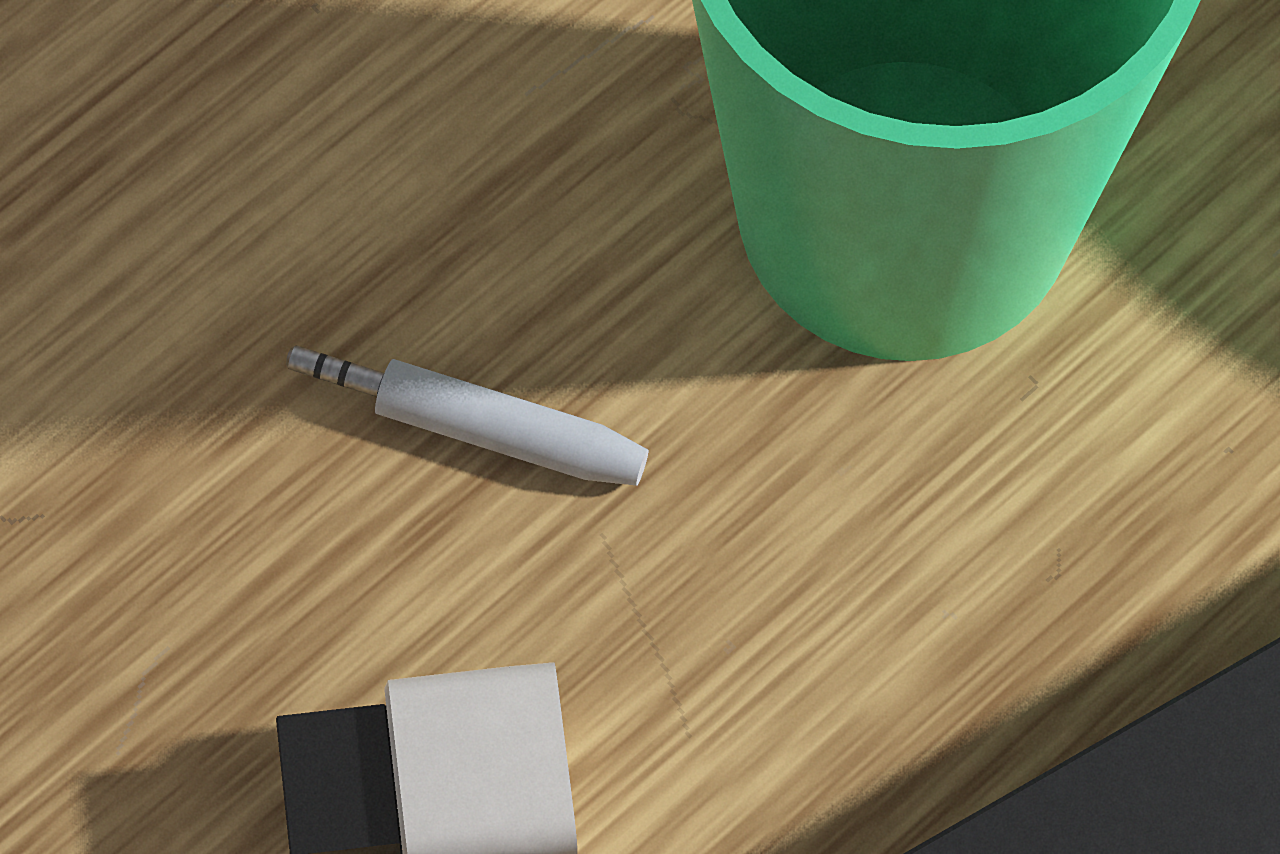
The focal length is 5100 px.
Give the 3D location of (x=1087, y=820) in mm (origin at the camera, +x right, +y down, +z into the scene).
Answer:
(57, 50, 652)

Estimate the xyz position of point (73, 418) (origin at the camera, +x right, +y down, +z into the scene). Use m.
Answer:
(-0.078, -0.001, 0.702)

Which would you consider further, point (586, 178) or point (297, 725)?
point (586, 178)

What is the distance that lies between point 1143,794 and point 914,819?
0.129 ft

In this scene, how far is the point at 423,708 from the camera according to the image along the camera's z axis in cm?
66.6

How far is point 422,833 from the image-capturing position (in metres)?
0.66

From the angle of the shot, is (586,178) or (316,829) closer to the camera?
(316,829)

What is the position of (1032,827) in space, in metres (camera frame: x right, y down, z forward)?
(0.050, 0.051, 0.652)

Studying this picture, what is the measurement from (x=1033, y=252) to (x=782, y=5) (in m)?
0.05

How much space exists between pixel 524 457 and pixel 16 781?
0.267ft

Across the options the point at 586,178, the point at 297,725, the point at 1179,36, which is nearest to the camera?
the point at 1179,36

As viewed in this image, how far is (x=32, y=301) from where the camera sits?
27.88 inches

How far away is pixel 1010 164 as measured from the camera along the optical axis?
629mm

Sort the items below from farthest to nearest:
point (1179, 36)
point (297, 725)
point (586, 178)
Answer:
point (586, 178)
point (297, 725)
point (1179, 36)

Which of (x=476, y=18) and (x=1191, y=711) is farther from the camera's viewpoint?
(x=476, y=18)

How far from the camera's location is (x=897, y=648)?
69.0cm

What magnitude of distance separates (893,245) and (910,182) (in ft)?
0.08

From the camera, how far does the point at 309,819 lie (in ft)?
2.18

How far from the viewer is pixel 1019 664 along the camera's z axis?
0.69 meters

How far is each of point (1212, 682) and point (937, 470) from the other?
0.194ft

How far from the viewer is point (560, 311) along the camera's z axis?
0.71 m

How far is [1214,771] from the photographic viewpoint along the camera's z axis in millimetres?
655

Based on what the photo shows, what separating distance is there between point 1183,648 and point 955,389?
0.05 m
